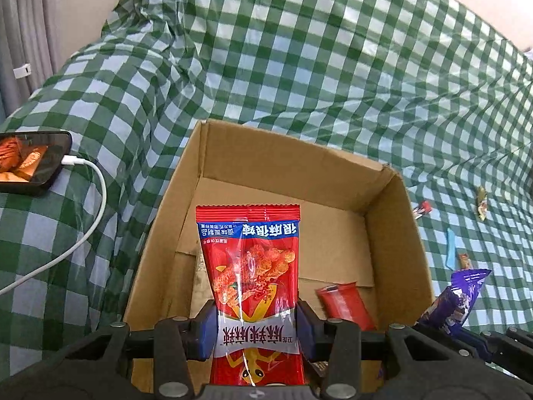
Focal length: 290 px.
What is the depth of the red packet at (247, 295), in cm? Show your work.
Real span ~ 4.6 cm
Edge pixels: (213, 296), (297, 294)
Span in the image = sqrt((297 - 213)**2 + (296 - 294)**2) = 84 px
Depth = focal length * real span / span in the image = 290 * 4.6 / 84 = 15.9 cm
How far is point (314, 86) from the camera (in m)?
0.54
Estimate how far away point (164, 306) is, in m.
0.30
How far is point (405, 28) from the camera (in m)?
0.44
